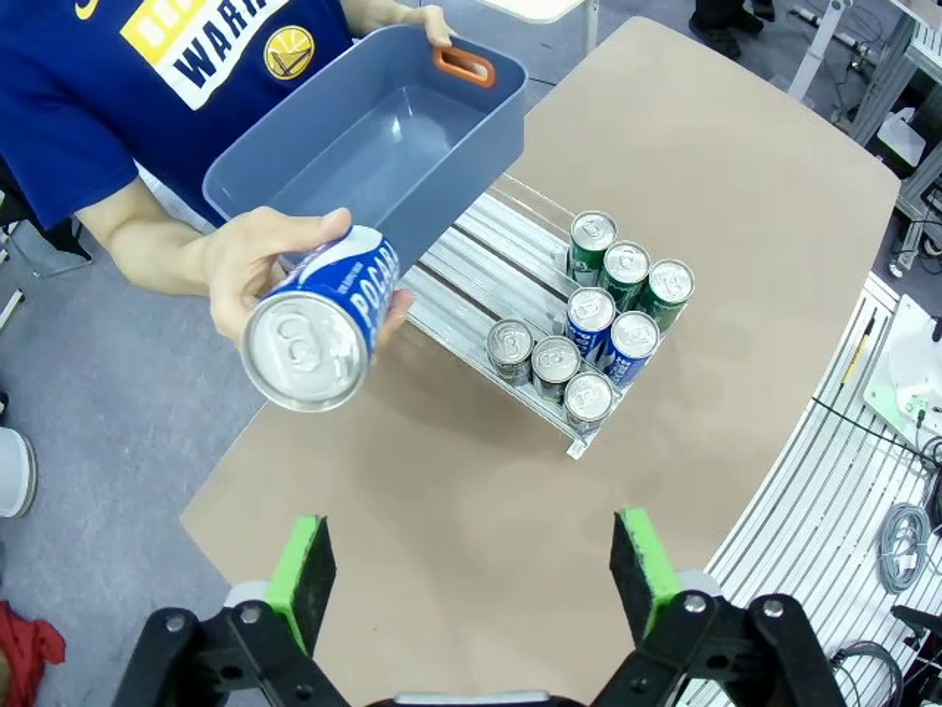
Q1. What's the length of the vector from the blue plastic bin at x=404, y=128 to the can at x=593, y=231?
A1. 0.244 m

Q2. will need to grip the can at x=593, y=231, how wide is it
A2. 0.039 m

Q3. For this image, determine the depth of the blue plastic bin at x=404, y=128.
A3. 0.558 m

